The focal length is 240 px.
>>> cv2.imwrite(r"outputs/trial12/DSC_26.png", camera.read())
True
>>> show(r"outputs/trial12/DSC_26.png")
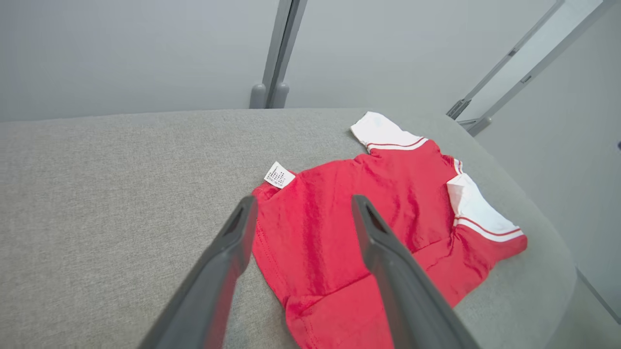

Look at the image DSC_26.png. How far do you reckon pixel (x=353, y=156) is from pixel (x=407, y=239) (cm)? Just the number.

14.9

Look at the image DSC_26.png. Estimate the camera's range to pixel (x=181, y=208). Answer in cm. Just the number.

23.8

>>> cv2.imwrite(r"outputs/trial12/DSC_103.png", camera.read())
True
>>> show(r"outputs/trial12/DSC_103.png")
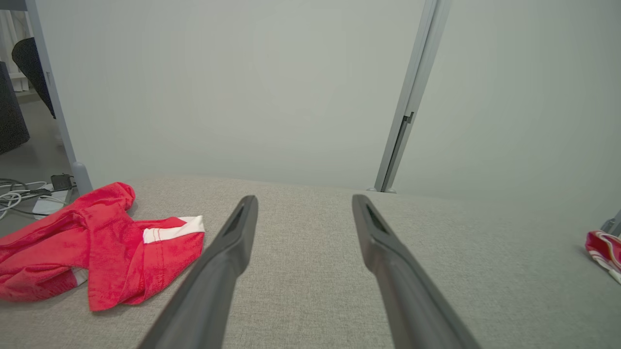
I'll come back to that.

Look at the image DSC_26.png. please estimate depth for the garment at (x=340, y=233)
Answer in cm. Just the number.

26.2

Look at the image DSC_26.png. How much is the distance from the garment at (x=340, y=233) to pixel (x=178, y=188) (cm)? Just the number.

18.1

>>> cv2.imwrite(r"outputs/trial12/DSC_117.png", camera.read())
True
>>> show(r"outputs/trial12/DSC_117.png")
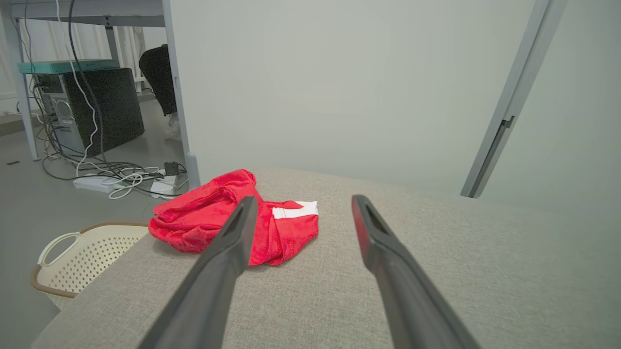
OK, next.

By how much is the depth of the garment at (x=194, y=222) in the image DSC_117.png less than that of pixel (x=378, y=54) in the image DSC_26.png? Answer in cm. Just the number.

43.7

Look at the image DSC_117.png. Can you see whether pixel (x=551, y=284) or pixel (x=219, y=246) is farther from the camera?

pixel (x=551, y=284)

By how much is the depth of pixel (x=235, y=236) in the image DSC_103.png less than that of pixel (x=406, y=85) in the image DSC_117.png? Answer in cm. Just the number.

57.6

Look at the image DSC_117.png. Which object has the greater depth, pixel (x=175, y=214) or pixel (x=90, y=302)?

pixel (x=175, y=214)

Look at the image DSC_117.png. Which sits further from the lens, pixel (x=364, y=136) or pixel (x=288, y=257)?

pixel (x=364, y=136)

